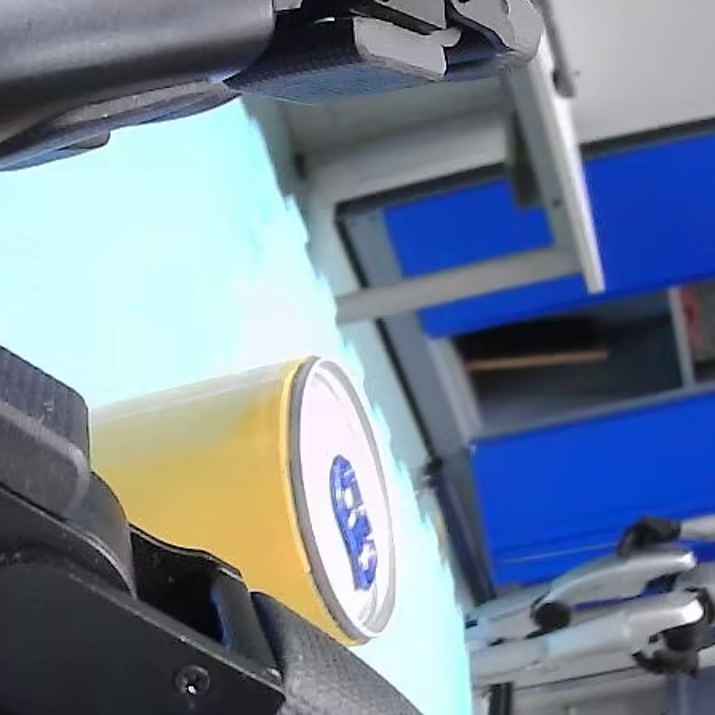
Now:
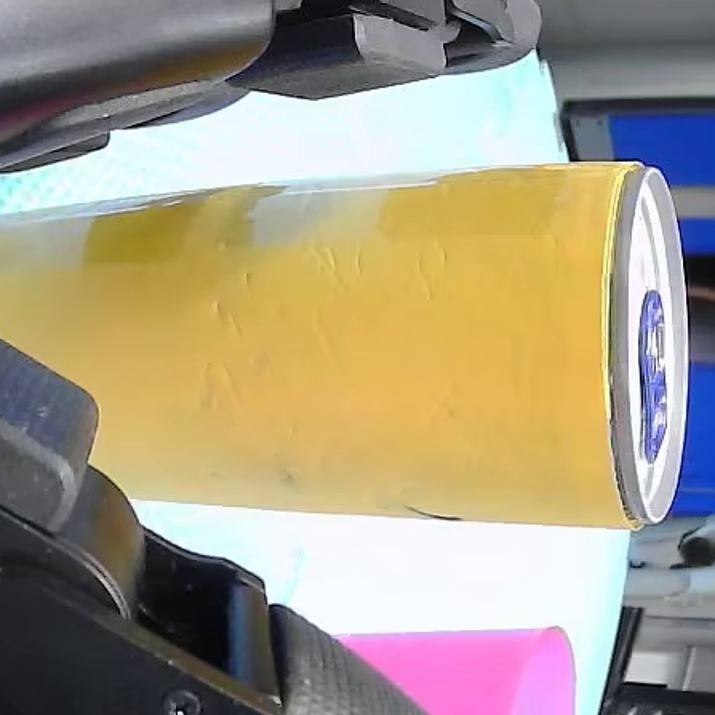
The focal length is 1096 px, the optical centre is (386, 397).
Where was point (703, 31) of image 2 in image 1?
[460, 103]
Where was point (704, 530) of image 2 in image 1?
[552, 594]
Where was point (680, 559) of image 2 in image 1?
[535, 626]
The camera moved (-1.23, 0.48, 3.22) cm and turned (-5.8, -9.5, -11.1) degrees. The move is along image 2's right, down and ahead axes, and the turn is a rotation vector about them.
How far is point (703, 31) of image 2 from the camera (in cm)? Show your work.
Same point in image 1: (460, 103)
Lens distortion: too large to triangulate
Estimated depth ≈ 232.9 cm
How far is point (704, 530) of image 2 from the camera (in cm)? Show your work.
Same point in image 1: (552, 594)
Lens distortion: too large to triangulate
Estimated depth ≈ 239.0 cm
